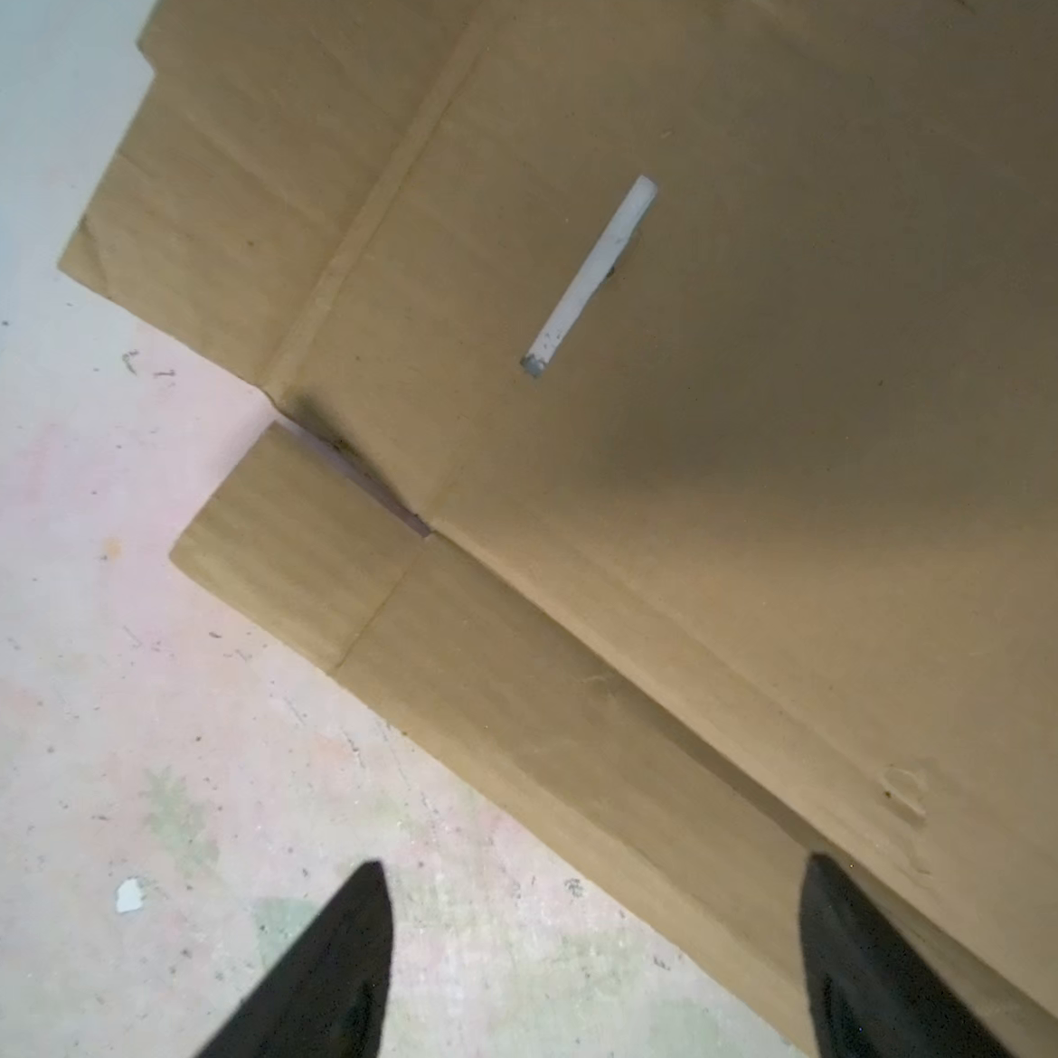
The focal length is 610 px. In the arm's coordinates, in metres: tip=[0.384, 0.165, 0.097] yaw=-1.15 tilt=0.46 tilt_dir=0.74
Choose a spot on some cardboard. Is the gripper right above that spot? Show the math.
Cardboard: pixel (953, 490)
Going straight down, the gripper lands at: (622, 721)
Error right in the picture ≈ 0.087 m
Error up in the picture ≈ 0.061 m
Picture right, in the arm's axes = (cos(yaw), sin(yaw)) = (cos(-1.15), sin(-1.15)) = (0.408, -0.913)
Picture up, in the arm's axes = (-sin(yaw), cos(yaw)) = (0.913, 0.408)
Move = error right * picture right + error up * picture up = 0.087 * (0.408, -0.913) + 0.061 * (0.913, 0.408) = (0.091, -0.055) m
Target = tip + move = (0.384, 0.165) + (0.091, -0.055) = (0.475, 0.110) m
Length of the move = sqrt(0.091^2 + (-0.055)^2) = 0.106 m
Lined up (within 0.02 m)? 0.106 >= 0.02, so no
